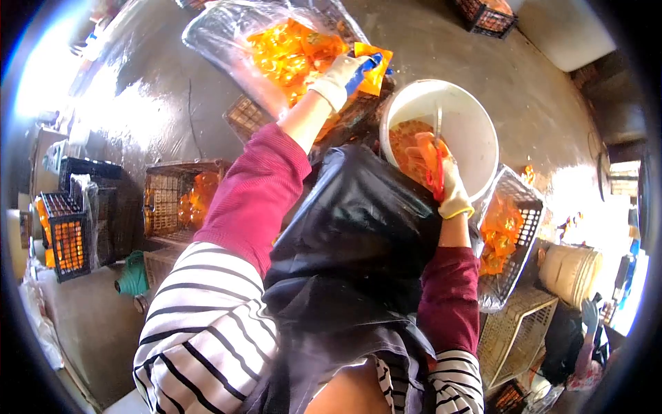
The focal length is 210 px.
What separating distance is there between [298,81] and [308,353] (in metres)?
0.578

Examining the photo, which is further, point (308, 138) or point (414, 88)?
point (414, 88)

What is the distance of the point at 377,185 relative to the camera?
14.07 inches

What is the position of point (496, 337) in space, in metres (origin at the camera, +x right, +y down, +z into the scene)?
(0.785, 0.650, 0.620)

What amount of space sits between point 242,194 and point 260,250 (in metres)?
0.063

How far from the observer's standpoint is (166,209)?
749 mm

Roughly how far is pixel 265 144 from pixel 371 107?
35.8cm

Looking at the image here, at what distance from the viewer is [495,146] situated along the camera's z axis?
412 millimetres

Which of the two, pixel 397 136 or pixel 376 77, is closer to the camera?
pixel 376 77

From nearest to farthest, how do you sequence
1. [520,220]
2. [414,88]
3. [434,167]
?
1. [434,167]
2. [414,88]
3. [520,220]

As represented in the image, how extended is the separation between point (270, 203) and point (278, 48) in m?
0.467

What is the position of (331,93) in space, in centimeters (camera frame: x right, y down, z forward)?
(-0.1, -17.0, 30.4)

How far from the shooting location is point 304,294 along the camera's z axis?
7.89 inches

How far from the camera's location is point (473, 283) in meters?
0.275

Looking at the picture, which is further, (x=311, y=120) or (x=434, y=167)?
(x=434, y=167)

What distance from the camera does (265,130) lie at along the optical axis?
269mm

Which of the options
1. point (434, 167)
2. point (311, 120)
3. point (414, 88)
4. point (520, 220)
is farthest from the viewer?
point (520, 220)

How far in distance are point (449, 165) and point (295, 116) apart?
0.277 m

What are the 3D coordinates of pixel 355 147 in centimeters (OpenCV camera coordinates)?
(4.1, -9.6, 36.7)

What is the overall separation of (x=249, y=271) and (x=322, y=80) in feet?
0.943

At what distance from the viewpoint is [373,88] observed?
35.9 centimetres

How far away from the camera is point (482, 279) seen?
0.675 metres

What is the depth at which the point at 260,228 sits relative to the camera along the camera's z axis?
21.3 centimetres
